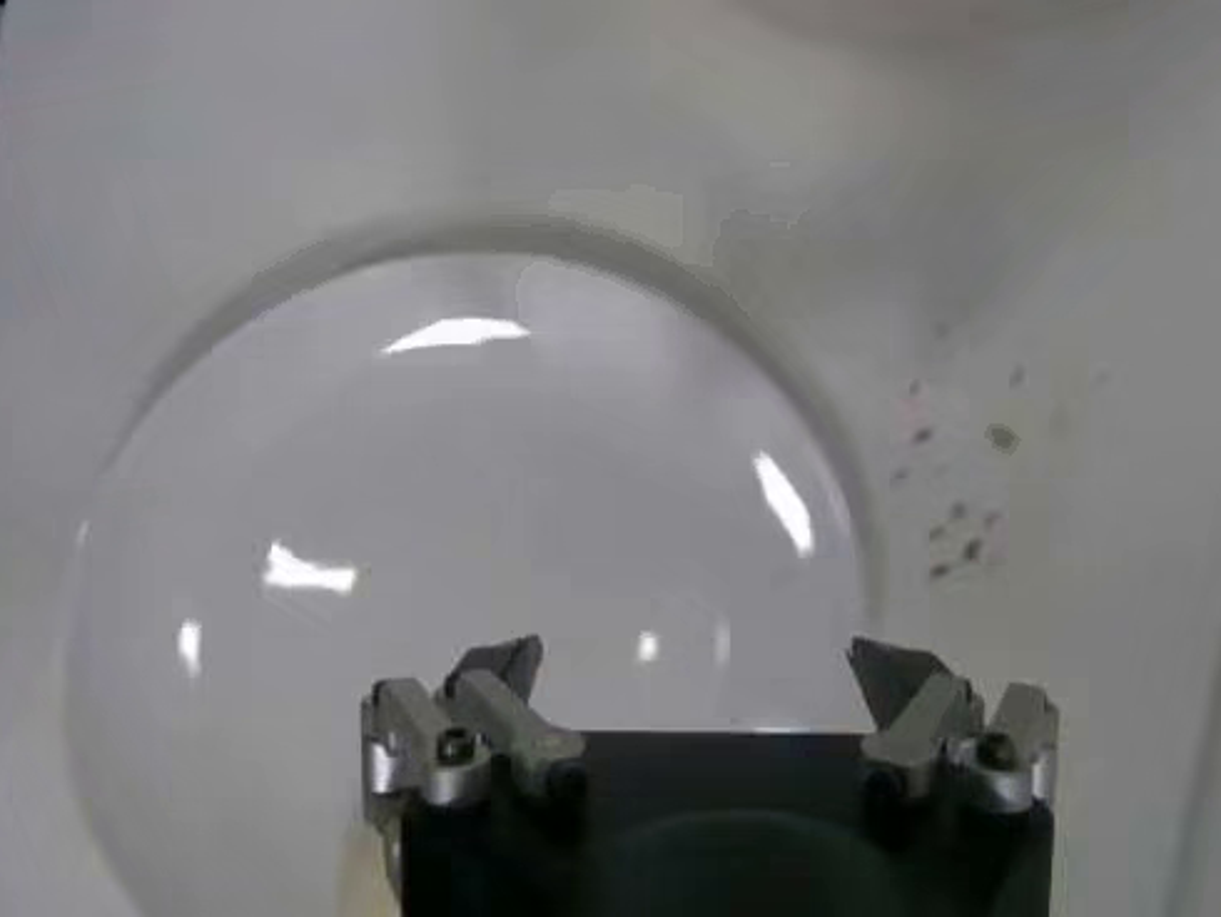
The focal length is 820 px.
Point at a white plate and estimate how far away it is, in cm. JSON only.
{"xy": [469, 457], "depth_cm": 33.7}
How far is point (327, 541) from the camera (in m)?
0.330
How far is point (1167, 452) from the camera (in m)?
0.393
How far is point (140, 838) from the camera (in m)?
0.324
